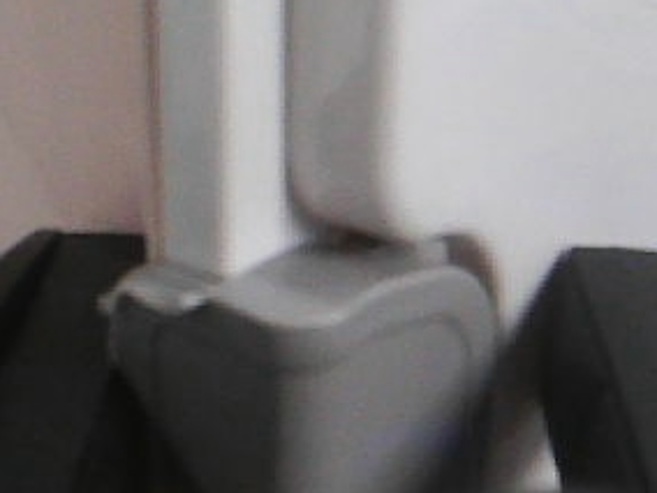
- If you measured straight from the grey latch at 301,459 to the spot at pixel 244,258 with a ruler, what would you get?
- 1.6 centimeters
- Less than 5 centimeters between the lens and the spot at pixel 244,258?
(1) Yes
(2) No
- 2
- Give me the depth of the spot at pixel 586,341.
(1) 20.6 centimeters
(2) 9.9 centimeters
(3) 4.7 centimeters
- 2
